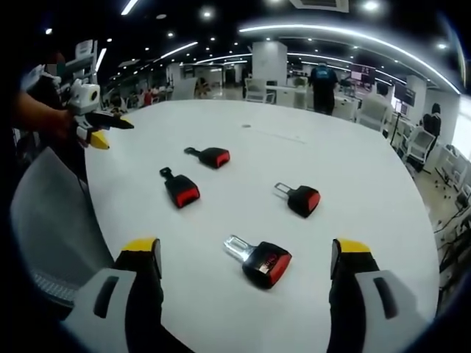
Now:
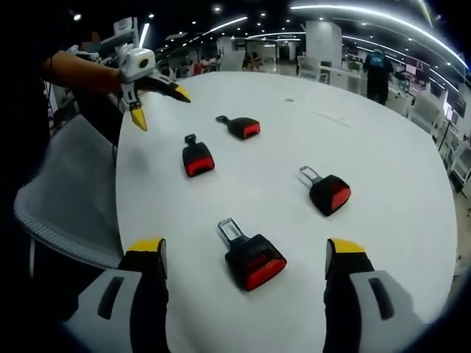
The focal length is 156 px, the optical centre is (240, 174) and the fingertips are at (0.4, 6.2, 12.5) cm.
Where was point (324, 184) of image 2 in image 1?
[299, 194]
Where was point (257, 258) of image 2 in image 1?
[270, 258]
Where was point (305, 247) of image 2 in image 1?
[298, 243]
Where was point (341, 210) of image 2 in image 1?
[316, 211]
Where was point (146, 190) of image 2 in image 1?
[136, 226]
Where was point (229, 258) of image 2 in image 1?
[245, 266]
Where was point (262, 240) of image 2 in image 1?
[267, 244]
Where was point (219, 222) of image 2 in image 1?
[224, 241]
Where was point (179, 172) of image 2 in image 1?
[166, 205]
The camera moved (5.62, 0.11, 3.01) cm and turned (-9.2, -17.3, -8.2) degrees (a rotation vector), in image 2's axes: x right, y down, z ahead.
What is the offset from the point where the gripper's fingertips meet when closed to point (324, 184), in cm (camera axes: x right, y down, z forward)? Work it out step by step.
In image 1: (299, 194)
Lens distortion: too large to triangulate
Estimated depth ≈ 18.9 cm
Right of the camera ≈ 11.5 cm
Down from the camera ≈ 1.3 cm
Offset = (right, down, depth) − fingertips = (11.5, 1.3, 18.9) − (0.4, 6.2, 12.5) = (11.1, -4.9, 6.4) cm
Between the fingers? no
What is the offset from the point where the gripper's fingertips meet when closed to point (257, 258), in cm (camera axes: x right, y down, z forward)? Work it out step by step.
In image 1: (270, 258)
Lens distortion: large, but it has little effect on this depth
Without the rotation = (270, 258) rotated by (9.2, 17.3, 8.2) degrees = (308, 241)
Parallax in x = 308 − 257 = 51 px
Pixels from centre = 308 − 240 = 68 px
Depth = (focal length × move right − pixels from centre × move ahead) ÷ parallax = (156 × 5.62 − 68 × 3.01) ÷ 51 = (876.72 − 204.68) ÷ 51 = 672.04 ÷ 51 = 13.2 cm
Right of the camera ≈ 1.6 cm
Down from the camera ≈ 8.0 cm
Offset = (right, down, depth) − fingertips = (1.6, 8.0, 13.2) − (0.4, 6.2, 12.5) = (1.2, 1.8, 0.7) cm
Between the fingers? maybe
